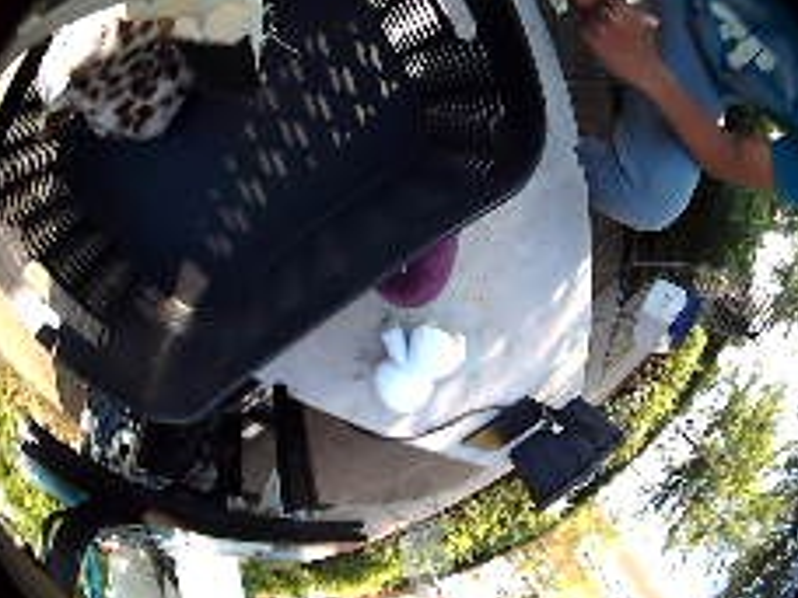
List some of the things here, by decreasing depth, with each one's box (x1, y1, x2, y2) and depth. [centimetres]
- black chair: [511, 399, 623, 511], 87.6 cm
- white crumpled object: [374, 325, 466, 413], 34.0 cm
- purple round object: [378, 234, 458, 308], 22.8 cm

